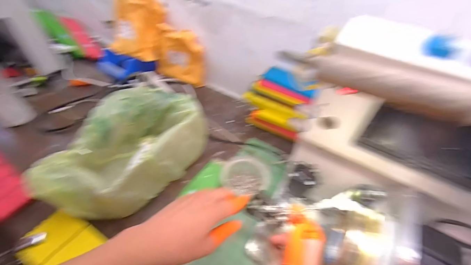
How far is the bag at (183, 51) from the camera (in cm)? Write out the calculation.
Opposite edges: (158, 24), (203, 86)
Physical span: about 25.4 cm
Apparent span = sqrt((203 - 158)^2 + (86 - 24)^2) = 77 px
Focal length: about 220 px
Depth = focal length * physical span / apparent span = 220 * 25.4 / 77 = 72.6 cm
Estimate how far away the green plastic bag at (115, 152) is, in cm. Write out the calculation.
Opposite edges: (64, 212), (190, 94)
Physical span: about 37.0 cm
Apparent span = sqrt((190 - 64)^2 + (212 - 94)^2) = 173 px
Depth = focal length * physical span / apparent span = 220 * 37.0 / 173 = 47.1 cm
